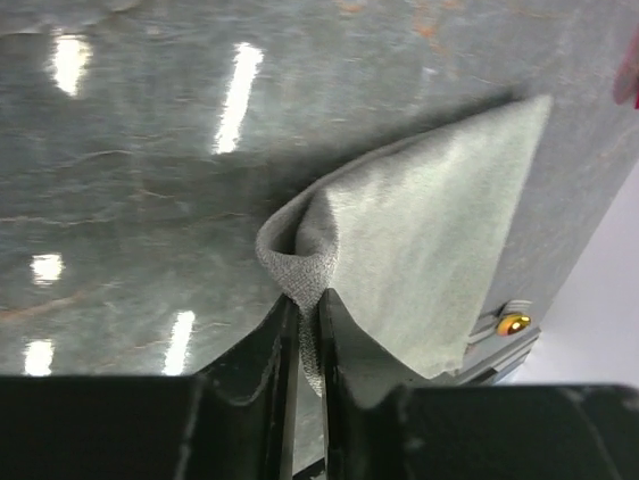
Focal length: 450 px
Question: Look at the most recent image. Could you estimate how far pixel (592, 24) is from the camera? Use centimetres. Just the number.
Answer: 30.4

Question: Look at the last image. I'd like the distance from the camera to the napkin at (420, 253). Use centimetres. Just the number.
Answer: 25.6

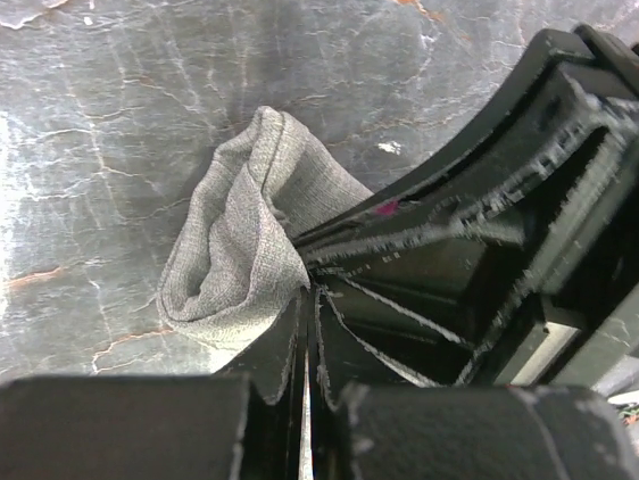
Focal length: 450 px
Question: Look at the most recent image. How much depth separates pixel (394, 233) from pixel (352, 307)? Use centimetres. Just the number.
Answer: 2.1

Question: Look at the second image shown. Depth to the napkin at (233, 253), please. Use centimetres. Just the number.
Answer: 15.4

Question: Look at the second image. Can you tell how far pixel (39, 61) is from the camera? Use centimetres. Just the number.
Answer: 13.2

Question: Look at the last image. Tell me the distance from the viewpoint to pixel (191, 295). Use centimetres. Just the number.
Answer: 15.8

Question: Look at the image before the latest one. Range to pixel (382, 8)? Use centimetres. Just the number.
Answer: 16.5

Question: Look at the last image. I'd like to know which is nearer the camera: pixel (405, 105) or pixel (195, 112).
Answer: pixel (195, 112)

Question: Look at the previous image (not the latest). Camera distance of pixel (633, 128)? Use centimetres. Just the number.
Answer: 52.8

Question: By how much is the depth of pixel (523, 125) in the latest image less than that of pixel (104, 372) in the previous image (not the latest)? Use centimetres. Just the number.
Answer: 4.8

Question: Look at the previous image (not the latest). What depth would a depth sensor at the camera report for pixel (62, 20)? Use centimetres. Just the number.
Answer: 9.9

